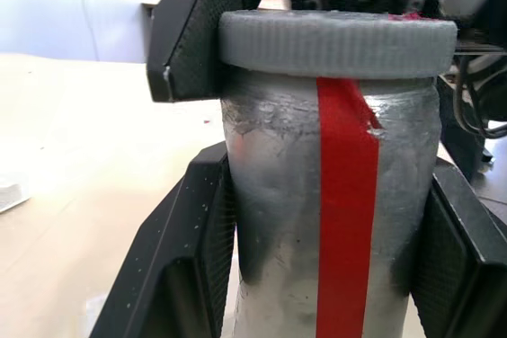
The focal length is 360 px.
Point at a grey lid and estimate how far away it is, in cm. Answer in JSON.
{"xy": [300, 43], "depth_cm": 5.7}
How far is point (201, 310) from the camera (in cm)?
6.5
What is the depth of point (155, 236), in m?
0.063
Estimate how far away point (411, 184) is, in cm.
6.5
